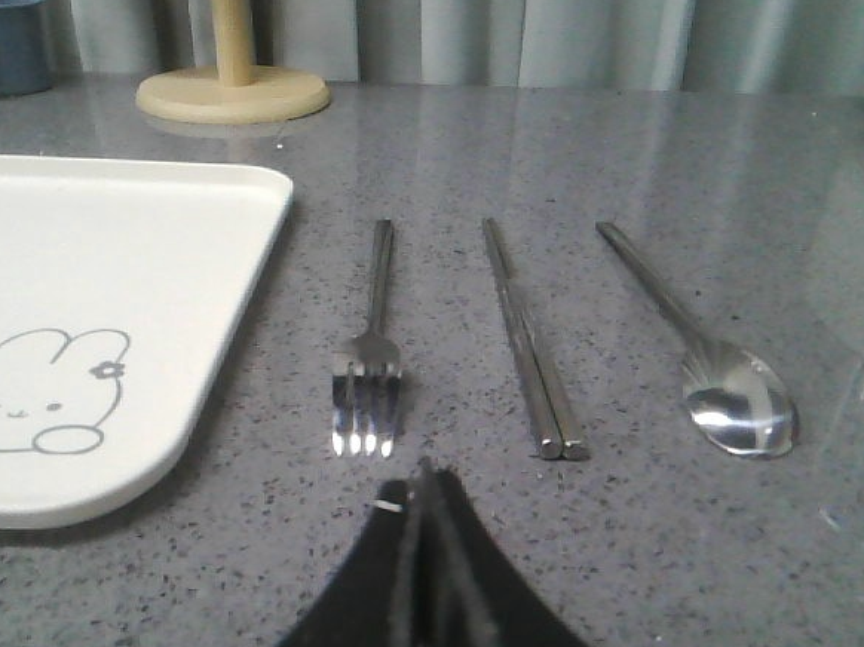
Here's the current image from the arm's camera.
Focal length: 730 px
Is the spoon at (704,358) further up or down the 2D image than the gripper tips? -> up
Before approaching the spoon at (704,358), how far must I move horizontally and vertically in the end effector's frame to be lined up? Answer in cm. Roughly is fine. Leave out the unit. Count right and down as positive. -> 11, 4
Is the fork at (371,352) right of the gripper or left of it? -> left
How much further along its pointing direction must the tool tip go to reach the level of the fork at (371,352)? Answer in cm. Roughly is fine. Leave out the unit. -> 14
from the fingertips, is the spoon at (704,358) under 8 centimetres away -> no
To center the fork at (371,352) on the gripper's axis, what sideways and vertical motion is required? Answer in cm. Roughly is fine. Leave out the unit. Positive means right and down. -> -2, 3
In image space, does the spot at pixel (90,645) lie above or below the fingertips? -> below
